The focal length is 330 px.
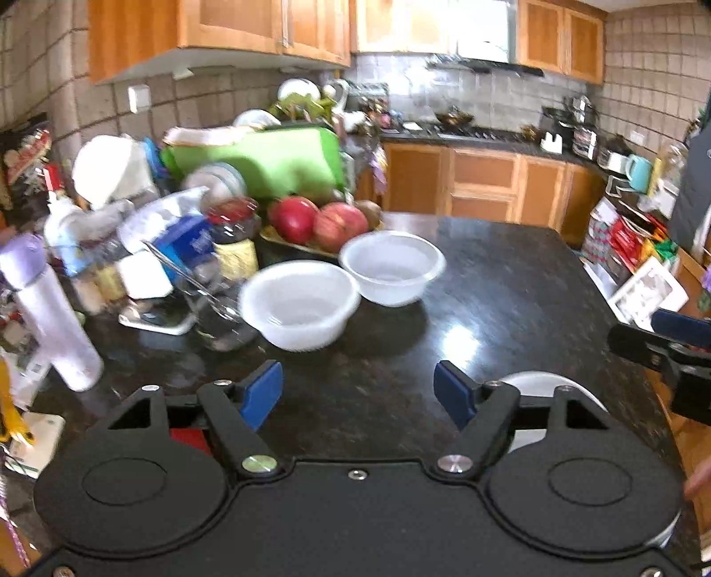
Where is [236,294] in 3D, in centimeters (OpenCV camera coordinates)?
(-15.0, 0.7, 38.9)

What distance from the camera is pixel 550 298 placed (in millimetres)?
427

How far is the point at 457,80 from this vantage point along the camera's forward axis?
2.390 metres

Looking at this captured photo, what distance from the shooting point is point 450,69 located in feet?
7.675

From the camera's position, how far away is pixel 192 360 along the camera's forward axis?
348 mm

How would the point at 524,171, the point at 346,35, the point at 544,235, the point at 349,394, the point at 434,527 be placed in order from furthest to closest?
the point at 524,171
the point at 346,35
the point at 544,235
the point at 349,394
the point at 434,527

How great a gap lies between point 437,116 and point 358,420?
2.686m

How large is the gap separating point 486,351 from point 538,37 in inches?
110.03

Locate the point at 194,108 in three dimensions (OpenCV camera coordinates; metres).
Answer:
(-0.641, -0.708, 1.044)

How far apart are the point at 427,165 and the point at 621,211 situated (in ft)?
4.796

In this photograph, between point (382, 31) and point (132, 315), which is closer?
point (132, 315)

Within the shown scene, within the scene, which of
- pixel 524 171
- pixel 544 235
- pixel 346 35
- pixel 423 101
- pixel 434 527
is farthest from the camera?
pixel 423 101

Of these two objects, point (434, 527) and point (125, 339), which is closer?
point (434, 527)

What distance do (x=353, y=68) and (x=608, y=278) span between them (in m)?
2.616

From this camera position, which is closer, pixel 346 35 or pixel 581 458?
pixel 581 458

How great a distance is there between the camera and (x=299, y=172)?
63.9 centimetres

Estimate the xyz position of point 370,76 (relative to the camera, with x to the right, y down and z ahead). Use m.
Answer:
(0.104, -1.886, 2.500)

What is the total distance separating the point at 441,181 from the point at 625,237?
142.7 cm

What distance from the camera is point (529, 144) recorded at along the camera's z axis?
224.4 centimetres

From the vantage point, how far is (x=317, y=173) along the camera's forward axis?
0.636 metres

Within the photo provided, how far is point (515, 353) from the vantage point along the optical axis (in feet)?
1.128

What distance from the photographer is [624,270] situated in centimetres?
157.0

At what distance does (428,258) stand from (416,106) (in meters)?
2.728
